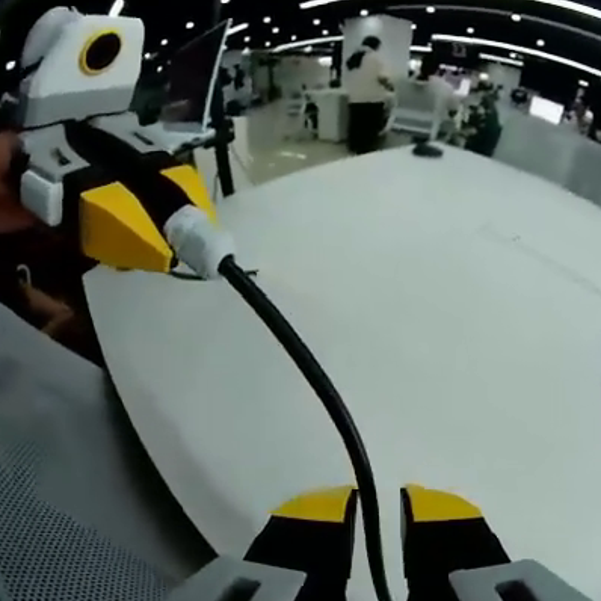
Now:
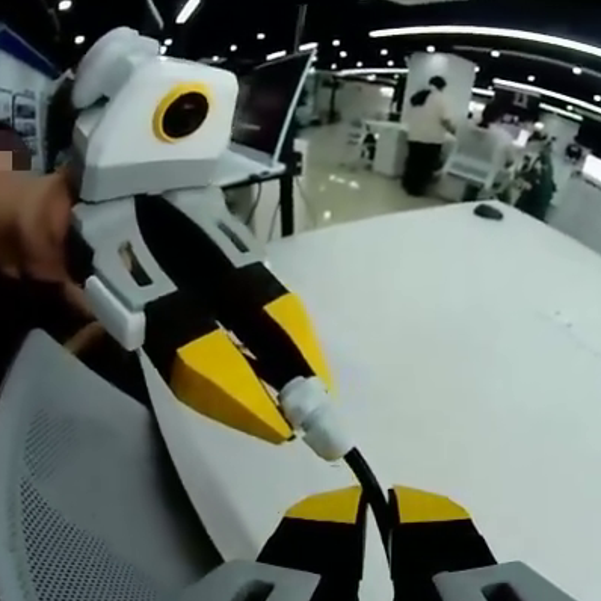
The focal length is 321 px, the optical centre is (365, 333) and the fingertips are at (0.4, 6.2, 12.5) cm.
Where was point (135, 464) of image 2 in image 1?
[94, 431]
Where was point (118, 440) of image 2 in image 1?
[73, 404]
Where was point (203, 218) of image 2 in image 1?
[119, 130]
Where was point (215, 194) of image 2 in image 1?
[130, 116]
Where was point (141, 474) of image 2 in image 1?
[102, 443]
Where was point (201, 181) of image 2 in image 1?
[119, 108]
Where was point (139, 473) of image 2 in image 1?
[101, 441]
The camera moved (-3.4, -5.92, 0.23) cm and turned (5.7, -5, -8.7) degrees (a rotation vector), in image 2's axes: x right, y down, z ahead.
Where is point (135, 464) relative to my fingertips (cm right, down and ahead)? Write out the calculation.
In image 1: (94, 431)
Lens distortion: too large to triangulate
Depth ≈ 22.6 cm
Right of the camera ≈ -21.8 cm
Down from the camera ≈ 12.4 cm
Offset = (right, down, depth) − fingertips = (-21.8, 12.4, 22.6) − (0.4, 6.2, 12.5) = (-22.2, 6.2, 10.1) cm
Between the fingers? no
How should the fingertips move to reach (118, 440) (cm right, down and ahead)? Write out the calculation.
In image 1: (73, 404)
Lens distortion: too large to triangulate
Depth ≈ 22.4 cm
Right of the camera ≈ -23.5 cm
Down from the camera ≈ 10.1 cm
Offset = (right, down, depth) − fingertips = (-23.5, 10.1, 22.4) − (0.4, 6.2, 12.5) = (-23.9, 3.9, 9.9) cm
Between the fingers? no
